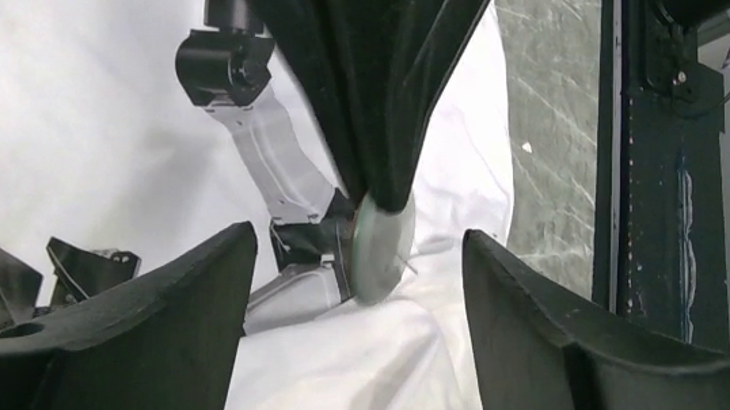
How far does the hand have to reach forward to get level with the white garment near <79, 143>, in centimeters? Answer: 12.1
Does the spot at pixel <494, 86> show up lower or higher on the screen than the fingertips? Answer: higher
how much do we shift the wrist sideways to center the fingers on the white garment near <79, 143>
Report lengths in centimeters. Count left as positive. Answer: 16.5
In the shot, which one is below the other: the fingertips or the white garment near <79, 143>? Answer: the fingertips
